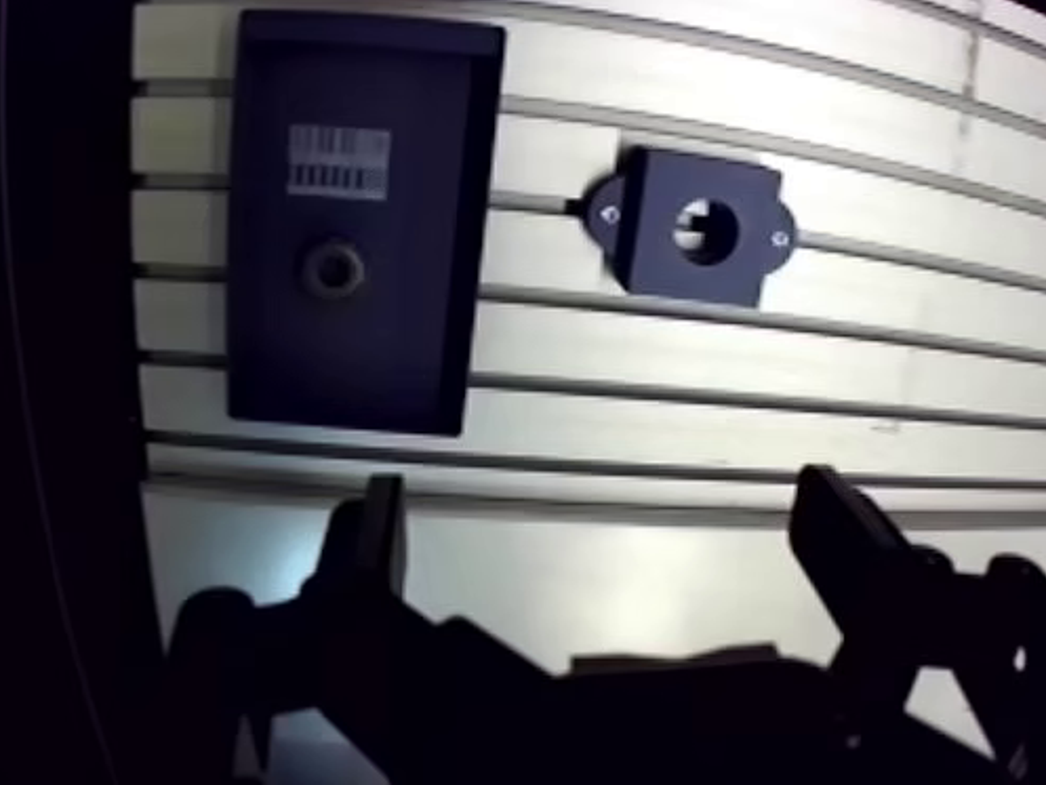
[request] Could you tell me the width of the bearing located at column 335, row 268? Answer in a sentence.
[reply] Edge to edge, the bearing located at column 335, row 268 spans 32 mm.
[request] Distance of the dark rectangular tray located at column 354, row 363 relative to the dark housing located at column 651, row 232? Answer in a sentence.
[reply] Taking depth into account, the dark housing located at column 651, row 232 and the dark rectangular tray located at column 354, row 363 are 169 mm apart.
[request] Depth to the dark housing located at column 651, row 232, please. Answer in a sentence.
[reply] From the look of it, the dark housing located at column 651, row 232 is 390 mm from the camera.
[request] What depth would a depth sensor at the camera report for the dark rectangular tray located at column 354, row 363? Answer in a sentence.
[reply] The dark rectangular tray located at column 354, row 363 lies at roughly 431 mm from the camera.
